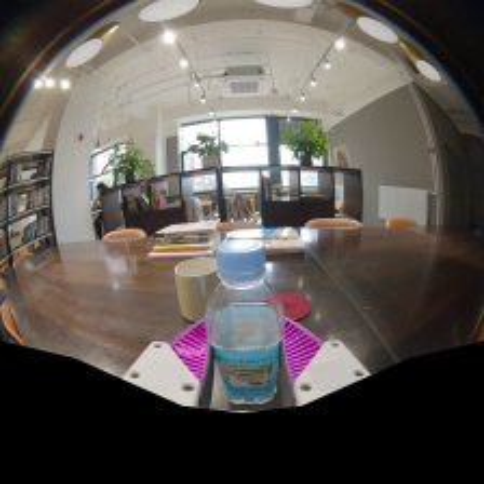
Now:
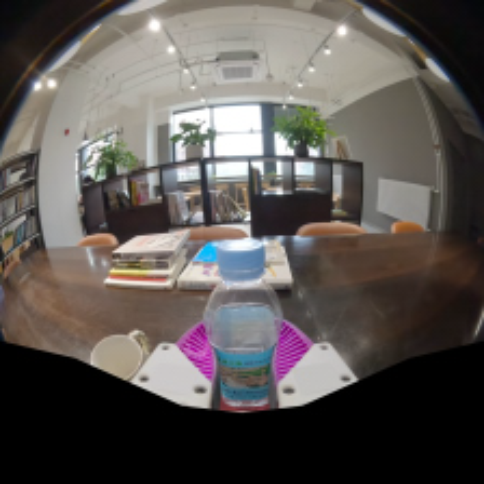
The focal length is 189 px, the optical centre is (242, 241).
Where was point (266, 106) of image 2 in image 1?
[271, 120]
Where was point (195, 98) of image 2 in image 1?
[204, 111]
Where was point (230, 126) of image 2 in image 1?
[236, 139]
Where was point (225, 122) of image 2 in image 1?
[232, 135]
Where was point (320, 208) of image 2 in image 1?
[324, 212]
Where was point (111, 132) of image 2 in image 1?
[121, 142]
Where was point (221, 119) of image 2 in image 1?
[228, 133]
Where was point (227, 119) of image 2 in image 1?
[234, 132]
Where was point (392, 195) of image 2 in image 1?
[392, 201]
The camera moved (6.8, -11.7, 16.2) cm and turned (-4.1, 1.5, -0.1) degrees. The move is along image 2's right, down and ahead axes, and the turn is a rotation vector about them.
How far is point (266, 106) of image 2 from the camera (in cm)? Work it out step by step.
Match in image 1: (271, 120)
Lens distortion: too large to triangulate
Depth by eye ≈ 497.6 cm
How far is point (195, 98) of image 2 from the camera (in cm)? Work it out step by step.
Match in image 1: (204, 111)
Lens distortion: too large to triangulate
Depth by eye ≈ 456.8 cm
